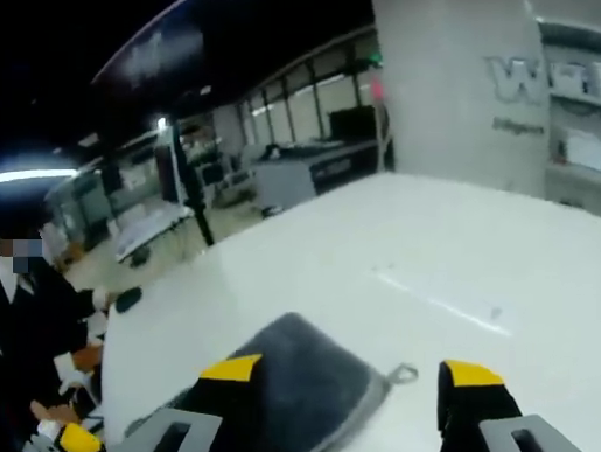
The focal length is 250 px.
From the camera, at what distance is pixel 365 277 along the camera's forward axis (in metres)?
0.414

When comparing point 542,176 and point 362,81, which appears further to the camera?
point 362,81

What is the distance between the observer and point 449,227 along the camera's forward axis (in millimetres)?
496

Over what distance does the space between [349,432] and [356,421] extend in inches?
0.63

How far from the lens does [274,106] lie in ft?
16.172

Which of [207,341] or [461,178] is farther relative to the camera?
[461,178]

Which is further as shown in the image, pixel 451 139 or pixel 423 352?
pixel 451 139

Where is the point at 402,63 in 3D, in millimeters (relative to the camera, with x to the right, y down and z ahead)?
(993, -1818, 2103)

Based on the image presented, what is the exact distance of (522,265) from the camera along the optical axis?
12.06 inches

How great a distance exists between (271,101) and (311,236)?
204.36 inches

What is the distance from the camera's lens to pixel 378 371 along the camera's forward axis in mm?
235

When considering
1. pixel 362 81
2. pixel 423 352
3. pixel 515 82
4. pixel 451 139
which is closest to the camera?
pixel 423 352

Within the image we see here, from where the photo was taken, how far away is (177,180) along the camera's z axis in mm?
637

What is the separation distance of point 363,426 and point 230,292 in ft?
1.199

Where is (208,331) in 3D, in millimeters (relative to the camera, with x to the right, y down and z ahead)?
(-168, 176, 383)

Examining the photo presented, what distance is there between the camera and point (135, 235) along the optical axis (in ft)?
2.053

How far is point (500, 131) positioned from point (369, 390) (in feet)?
8.286

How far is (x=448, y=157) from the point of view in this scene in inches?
86.53

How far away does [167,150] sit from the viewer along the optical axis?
0.620m

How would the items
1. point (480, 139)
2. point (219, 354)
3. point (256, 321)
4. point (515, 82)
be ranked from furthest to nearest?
point (480, 139), point (515, 82), point (256, 321), point (219, 354)

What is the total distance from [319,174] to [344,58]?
7.825ft

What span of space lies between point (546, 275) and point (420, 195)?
49.1cm

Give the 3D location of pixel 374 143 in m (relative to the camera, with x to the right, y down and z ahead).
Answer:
(0.789, -0.946, 2.570)
